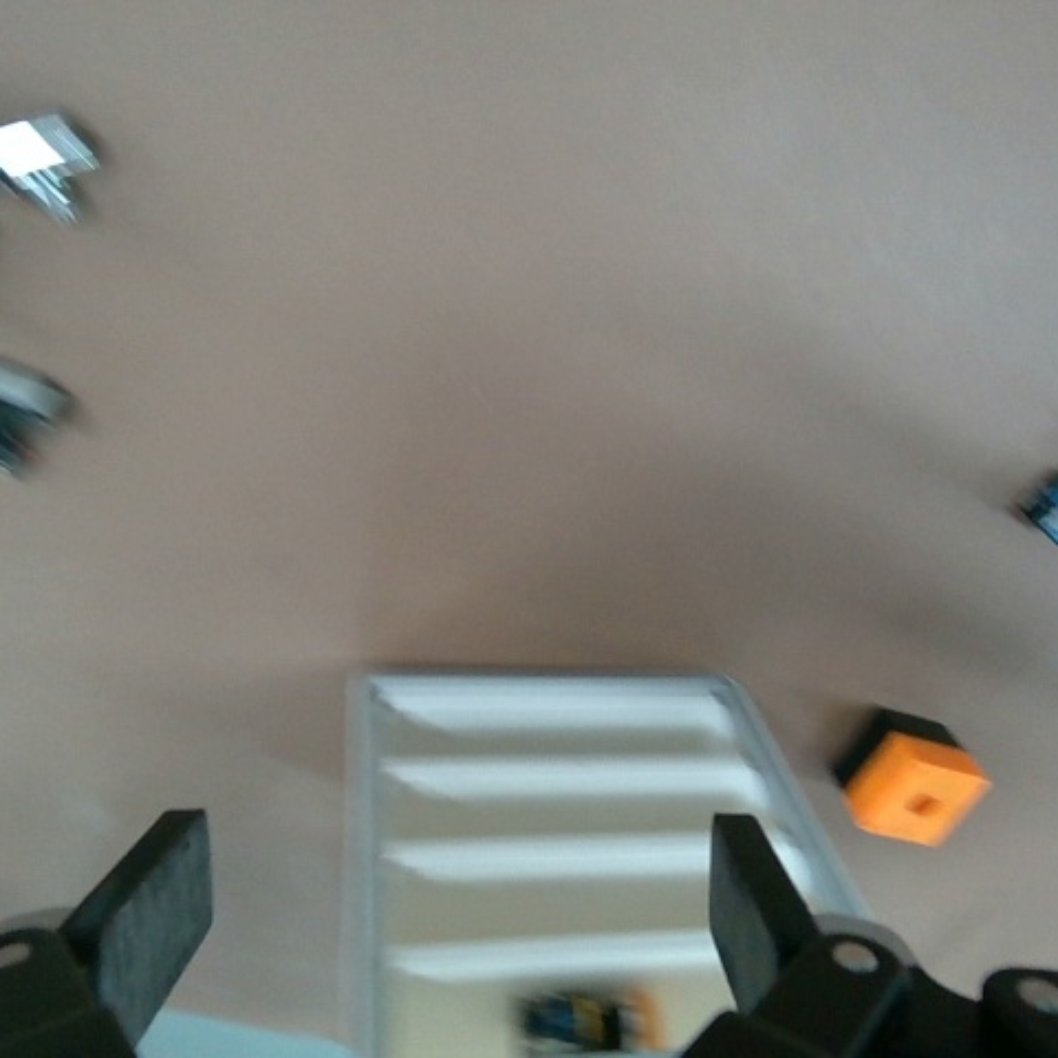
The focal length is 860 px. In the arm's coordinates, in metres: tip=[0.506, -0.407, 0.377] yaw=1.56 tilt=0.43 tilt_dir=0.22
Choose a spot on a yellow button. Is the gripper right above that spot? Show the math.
Yellow button: at (578, 1019)
Where the gripper would land: (424, 329)
Error right in the picture ~ 0.056 m
Error up in the picture ~ -0.308 m
Picture right, in the arm's axes = (cos(yaw), sin(yaw)) = (cos(1.56), sin(1.56)) = (0.011, 1.000)
Picture up, in the arm's axes = (-sin(yaw), cos(yaw)) = (-1.000, 0.011)
Move = error right * picture right + error up * picture up = 0.056 * (0.011, 1.000) + (-0.308) * (-1.000, 0.011) = (0.309, 0.053) m
Goal = tip + move = (0.506, -0.407) + (0.309, 0.053) = (0.815, -0.354) m
Length of the move = sqrt(0.309**2 + 0.053**2) = 0.314 m
Lined up (within 0.02 m)? 0.314 >= 0.02, so no
